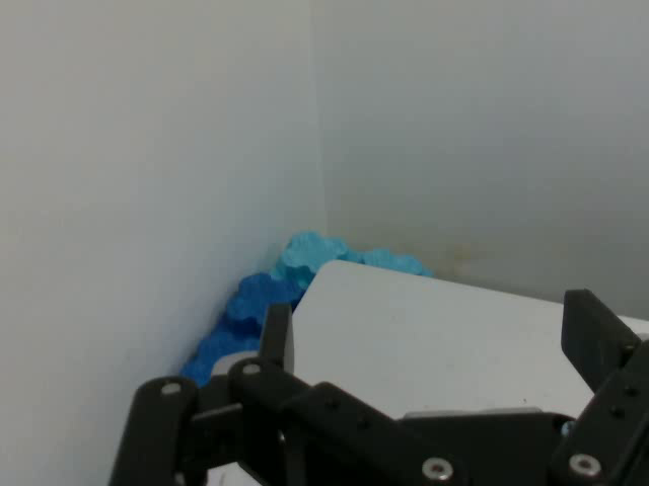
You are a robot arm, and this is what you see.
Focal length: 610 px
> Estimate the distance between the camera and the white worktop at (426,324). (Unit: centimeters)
The range from the camera to the white worktop at (426,324) is 96.6 centimeters.
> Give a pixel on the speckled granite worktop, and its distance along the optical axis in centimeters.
I don't see the speckled granite worktop anywhere in the frame.
